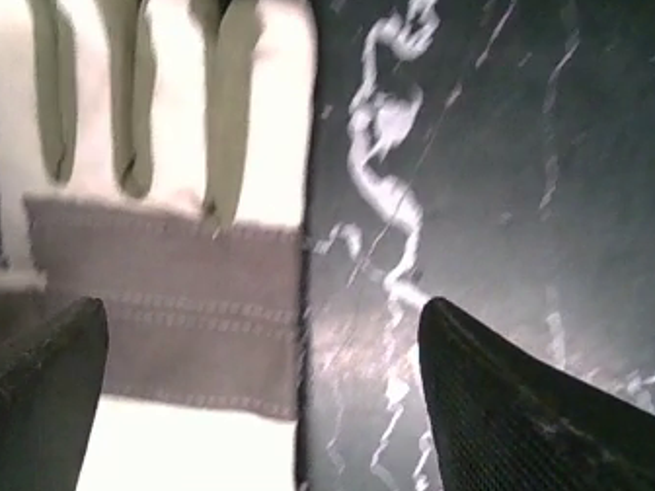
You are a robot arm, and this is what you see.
> Which way, right or left, is the wrong direction to pan the camera to centre the glove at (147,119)?
Right
> Turning the image 90 degrees counterclockwise, in which half would the glove land, top or bottom?
Bottom
